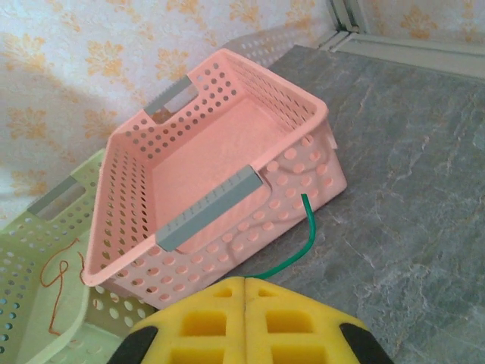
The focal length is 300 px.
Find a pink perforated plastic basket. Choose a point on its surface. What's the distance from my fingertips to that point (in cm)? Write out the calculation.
Where the fingertips would meet: pixel (246, 291), depth ≈ 9.3 cm
Pink perforated plastic basket: pixel (220, 189), depth ≈ 19.2 cm
Forward = object depth − fingertip depth = 19.2 − 9.3 = 9.9 cm
Right of the fingertips ≈ -1.7 cm
Down from the fingertips ≈ -2.8 cm
Straight-line distance = √(forward² + right² + down²) = √(9.9² + (-1.7)² + (-2.8)²) = 10.4 cm
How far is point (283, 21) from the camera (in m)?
0.476
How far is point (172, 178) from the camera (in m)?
0.412
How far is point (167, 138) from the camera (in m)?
0.452
